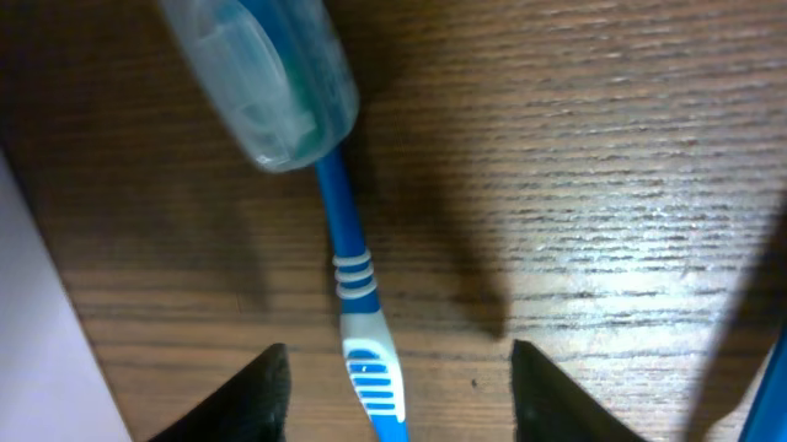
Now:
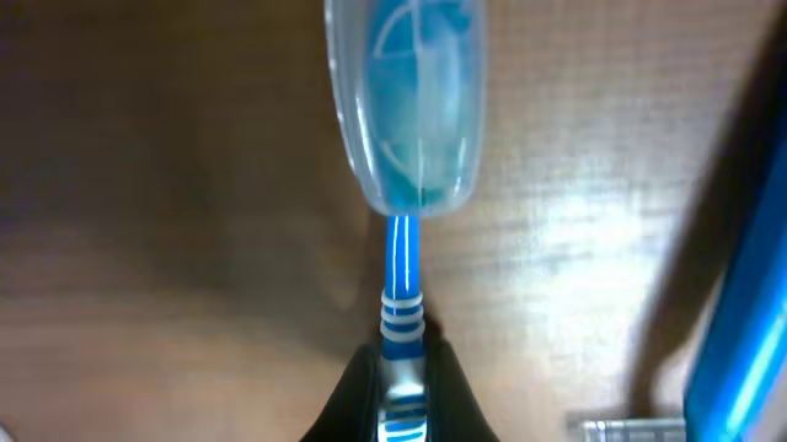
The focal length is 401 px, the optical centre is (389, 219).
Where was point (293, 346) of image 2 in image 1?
hidden
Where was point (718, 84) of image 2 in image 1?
[768, 188]
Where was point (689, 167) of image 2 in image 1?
[741, 253]
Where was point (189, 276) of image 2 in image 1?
[302, 315]
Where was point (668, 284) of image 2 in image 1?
[720, 350]
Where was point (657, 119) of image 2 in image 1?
[712, 213]
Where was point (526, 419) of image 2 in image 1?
out of view
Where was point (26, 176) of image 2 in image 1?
[191, 230]
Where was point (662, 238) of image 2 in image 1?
[715, 310]
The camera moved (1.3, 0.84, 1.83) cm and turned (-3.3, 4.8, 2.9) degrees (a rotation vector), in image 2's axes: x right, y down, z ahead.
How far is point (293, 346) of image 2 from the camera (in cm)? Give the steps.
In image 1: hidden, so can't triangulate
Depth by eye ≈ 9.9 cm
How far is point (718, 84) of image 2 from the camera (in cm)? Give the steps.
In image 1: (768, 188)
Lens distortion: small
Without the rotation = (768, 188) rotated by (3.3, -4.8, -2.9) degrees = (709, 150)
Parallax in y = 150 - 84 = 66 px
Pixels from centre = 150 - 219 = -69 px
Depth = (focal length * move down - pixels from centre * move ahead) / parallax = (401 * 0.84 - (-69) * 1.83) / 66 = (336.84 - (-126.27)) / 66 = 463.11 / 66 = 7.0 cm
